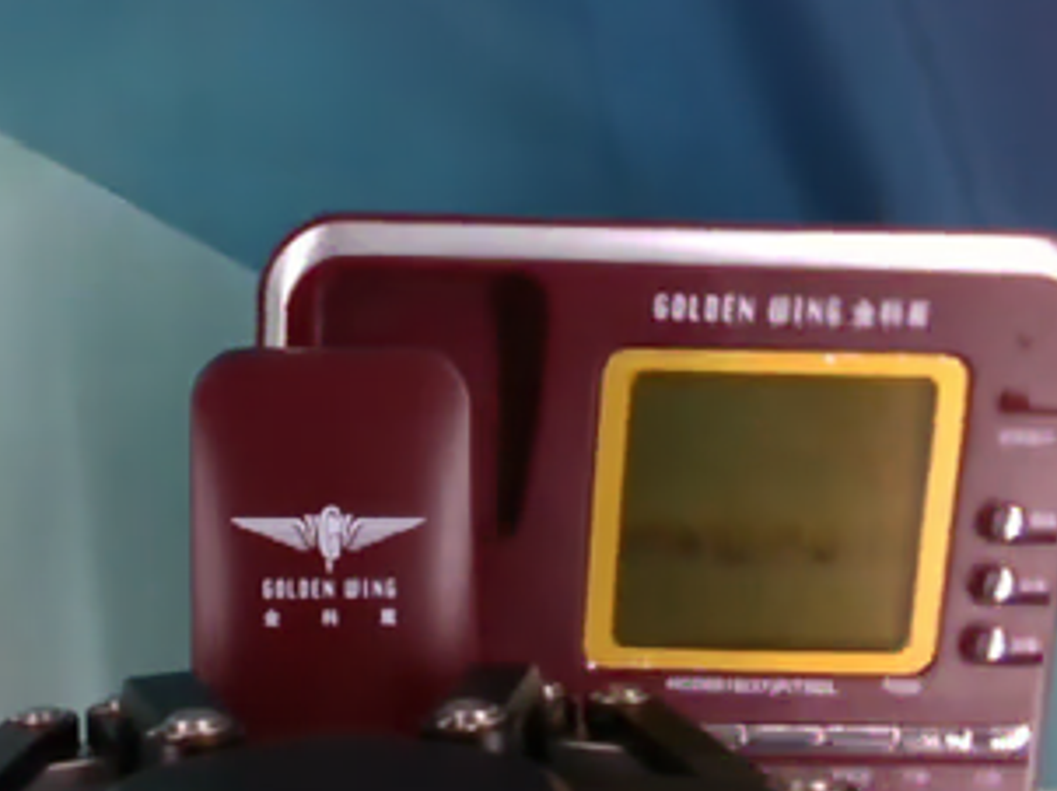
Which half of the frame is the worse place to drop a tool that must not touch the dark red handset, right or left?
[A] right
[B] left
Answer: B
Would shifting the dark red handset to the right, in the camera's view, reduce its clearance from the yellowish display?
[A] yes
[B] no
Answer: A
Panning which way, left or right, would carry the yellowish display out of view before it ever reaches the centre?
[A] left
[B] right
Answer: A
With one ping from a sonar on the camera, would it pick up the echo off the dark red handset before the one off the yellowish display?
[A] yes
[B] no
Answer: A
